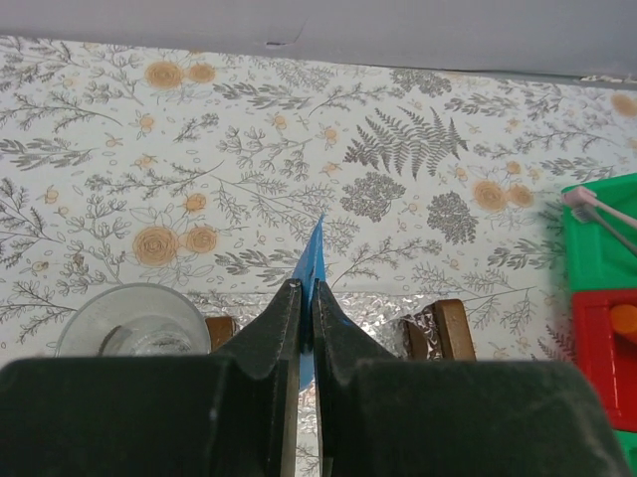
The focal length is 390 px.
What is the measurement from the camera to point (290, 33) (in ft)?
1.499

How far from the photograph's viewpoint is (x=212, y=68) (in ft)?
1.450

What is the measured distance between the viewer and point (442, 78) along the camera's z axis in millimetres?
498

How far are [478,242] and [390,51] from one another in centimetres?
26.9

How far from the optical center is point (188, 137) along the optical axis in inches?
15.85

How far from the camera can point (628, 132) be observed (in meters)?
0.520

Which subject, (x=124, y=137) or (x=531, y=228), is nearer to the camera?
(x=124, y=137)

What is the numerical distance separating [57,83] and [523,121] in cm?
54.3

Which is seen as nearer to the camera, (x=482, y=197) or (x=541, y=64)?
(x=482, y=197)

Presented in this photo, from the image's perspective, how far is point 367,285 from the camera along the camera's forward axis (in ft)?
1.230

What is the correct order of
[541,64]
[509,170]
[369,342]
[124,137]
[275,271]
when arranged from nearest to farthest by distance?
1. [369,342]
2. [275,271]
3. [124,137]
4. [509,170]
5. [541,64]

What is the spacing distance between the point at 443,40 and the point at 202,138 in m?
0.327

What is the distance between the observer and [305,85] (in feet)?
1.491

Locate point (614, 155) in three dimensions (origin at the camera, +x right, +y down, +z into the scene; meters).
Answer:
(0.394, -0.112, 0.499)

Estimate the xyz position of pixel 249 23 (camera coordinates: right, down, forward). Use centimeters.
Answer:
(-7.0, -24.9, 44.0)

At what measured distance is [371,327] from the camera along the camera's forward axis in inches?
14.15

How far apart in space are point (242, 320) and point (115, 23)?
13.90 inches
